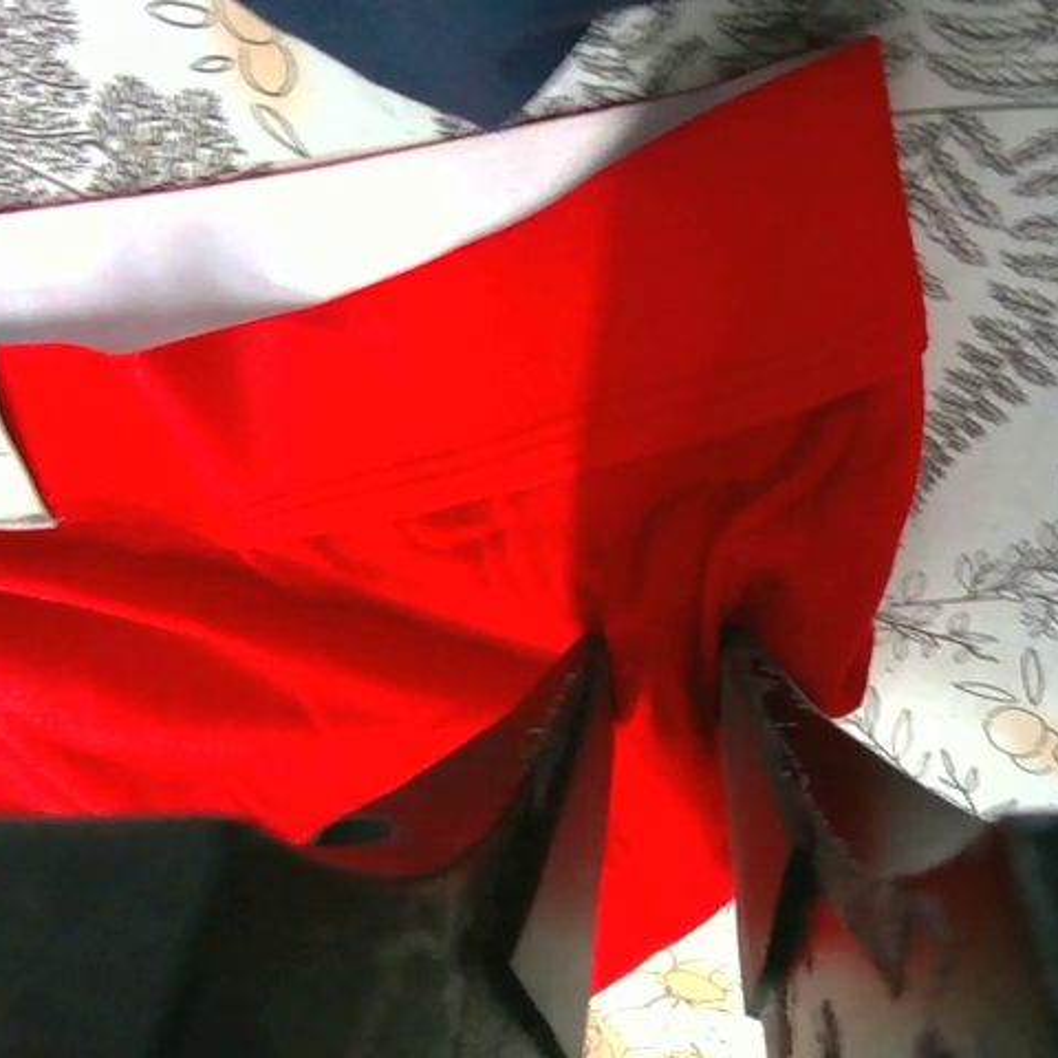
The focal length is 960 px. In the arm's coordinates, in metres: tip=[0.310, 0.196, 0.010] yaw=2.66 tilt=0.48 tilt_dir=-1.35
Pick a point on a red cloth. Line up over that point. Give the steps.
Red cloth: at (567, 439)
Going straight down, the gripper lands at: (665, 657)
Error right in the image ≈ -0.014 m
Error up in the image ≈ 0.034 m
Image right, in the arm's axes = (cos(yaw), sin(yaw)) = (cos(2.66), sin(2.66)) = (-0.886, 0.463)
Image up, in the arm's axes = (-sin(yaw), cos(yaw)) = (-0.463, -0.886)
Move = error right · image right + error up · image up = -0.014 · (-0.886, 0.463) + 0.034 · (-0.463, -0.886) = (-0.003, -0.037) m
New position = tip + move = (0.310, 0.196) + (-0.003, -0.037) = (0.307, 0.159) m
Length of the move = √((-0.003)² + (-0.037)²) = 0.037 m
Lined up to begin with (within 0.02 m)? 0.037 ≥ 0.02, so no
